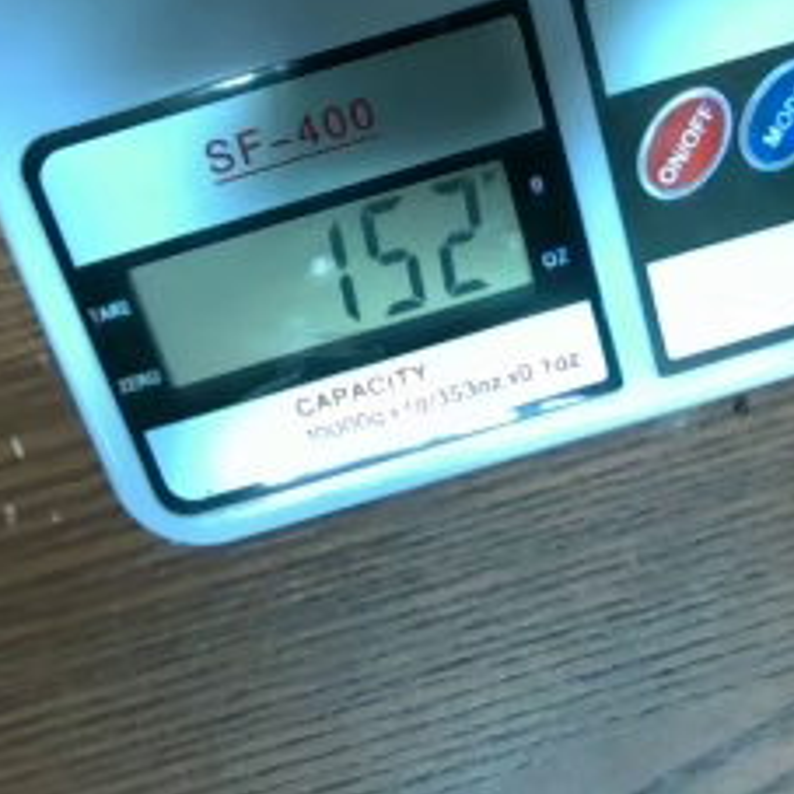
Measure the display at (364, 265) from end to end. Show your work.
True span: about 5.2 cm
Edges: (150, 330), (516, 220)
Apparent span = sqrt((516 - 150)^2 + (330 - 220)^2) = 382 px
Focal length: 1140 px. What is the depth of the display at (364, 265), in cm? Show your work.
Depth = focal length * true span / apparent span = 1140 * 5.2 / 382 = 15.5 cm
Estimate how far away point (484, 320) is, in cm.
15.9
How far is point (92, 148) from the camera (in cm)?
14.7
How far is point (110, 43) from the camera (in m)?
0.14
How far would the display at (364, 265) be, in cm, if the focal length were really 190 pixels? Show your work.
Depth = focal length * true span / apparent span = 190 * 5.2 / 382 = 2.6 cm
